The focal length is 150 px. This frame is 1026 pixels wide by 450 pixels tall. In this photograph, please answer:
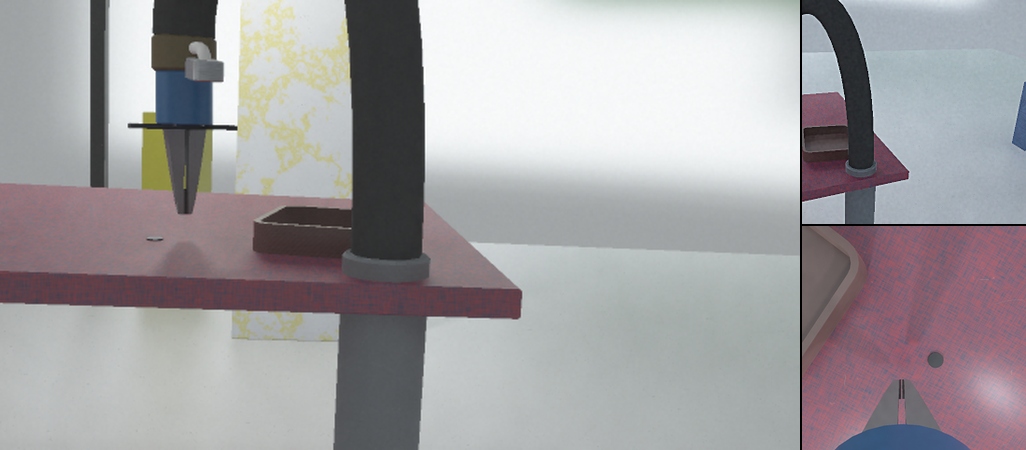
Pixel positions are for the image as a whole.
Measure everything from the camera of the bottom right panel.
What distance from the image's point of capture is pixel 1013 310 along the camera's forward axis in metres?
0.189

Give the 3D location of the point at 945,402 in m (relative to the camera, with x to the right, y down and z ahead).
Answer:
(0.039, 0.082, 0.198)

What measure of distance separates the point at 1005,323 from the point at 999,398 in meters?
0.094

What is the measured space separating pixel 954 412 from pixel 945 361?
6.7 cm

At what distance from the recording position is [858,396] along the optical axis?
190 mm

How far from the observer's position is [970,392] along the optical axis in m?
0.198

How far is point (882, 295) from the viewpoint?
177mm

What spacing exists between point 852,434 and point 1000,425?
193 millimetres

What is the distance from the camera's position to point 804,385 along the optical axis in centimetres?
18.3

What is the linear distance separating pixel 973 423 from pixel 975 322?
0.130 meters

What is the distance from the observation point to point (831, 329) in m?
0.170

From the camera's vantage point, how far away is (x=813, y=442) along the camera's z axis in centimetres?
19.3

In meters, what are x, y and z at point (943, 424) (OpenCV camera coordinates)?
(0.038, 0.111, 0.201)

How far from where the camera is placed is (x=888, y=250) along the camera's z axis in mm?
172

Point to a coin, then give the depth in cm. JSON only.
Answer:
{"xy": [935, 360], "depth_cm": 18.8}
